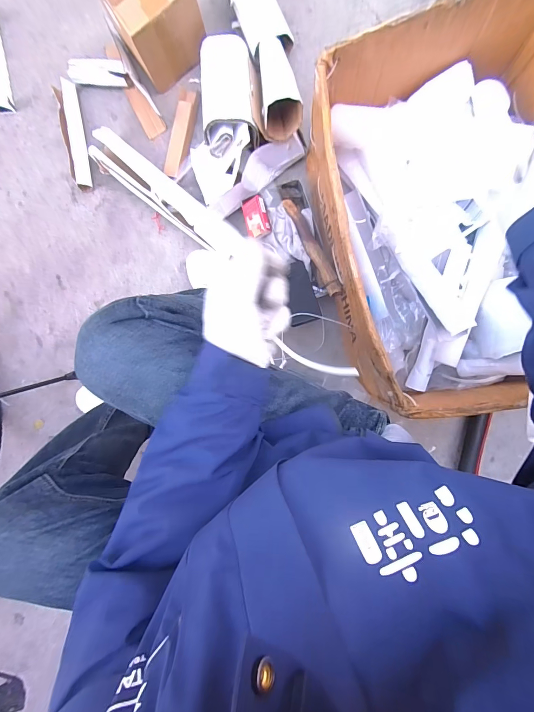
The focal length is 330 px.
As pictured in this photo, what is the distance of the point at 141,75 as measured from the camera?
2.699 ft

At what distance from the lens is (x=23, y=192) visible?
34.90 inches

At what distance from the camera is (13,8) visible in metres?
0.810

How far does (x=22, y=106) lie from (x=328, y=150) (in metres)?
0.820

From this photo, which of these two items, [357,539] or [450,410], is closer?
[357,539]

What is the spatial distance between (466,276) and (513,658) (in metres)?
0.614

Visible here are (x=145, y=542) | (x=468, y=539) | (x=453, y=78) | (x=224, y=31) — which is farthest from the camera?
(x=224, y=31)

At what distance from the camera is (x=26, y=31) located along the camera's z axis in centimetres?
81.4

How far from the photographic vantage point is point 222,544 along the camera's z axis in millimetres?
244

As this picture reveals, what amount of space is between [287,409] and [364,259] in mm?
411

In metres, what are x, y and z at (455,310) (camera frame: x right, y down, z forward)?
(0.340, -0.083, 0.601)

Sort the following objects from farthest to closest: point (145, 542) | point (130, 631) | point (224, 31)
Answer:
1. point (224, 31)
2. point (145, 542)
3. point (130, 631)

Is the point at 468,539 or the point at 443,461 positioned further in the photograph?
the point at 443,461

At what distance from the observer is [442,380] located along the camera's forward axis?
69.7cm

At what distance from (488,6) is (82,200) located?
91.8 centimetres

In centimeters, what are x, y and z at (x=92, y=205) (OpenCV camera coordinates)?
(-45.7, -39.5, 87.5)

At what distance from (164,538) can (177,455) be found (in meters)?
0.075

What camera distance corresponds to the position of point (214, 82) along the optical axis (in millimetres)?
729

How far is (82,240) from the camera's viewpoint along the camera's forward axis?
892 mm

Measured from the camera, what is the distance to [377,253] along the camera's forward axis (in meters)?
0.704

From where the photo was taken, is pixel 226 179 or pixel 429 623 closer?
pixel 429 623

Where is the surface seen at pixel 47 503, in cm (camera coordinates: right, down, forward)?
(-28.1, 18.9, 42.6)

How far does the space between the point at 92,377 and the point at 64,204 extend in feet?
2.464
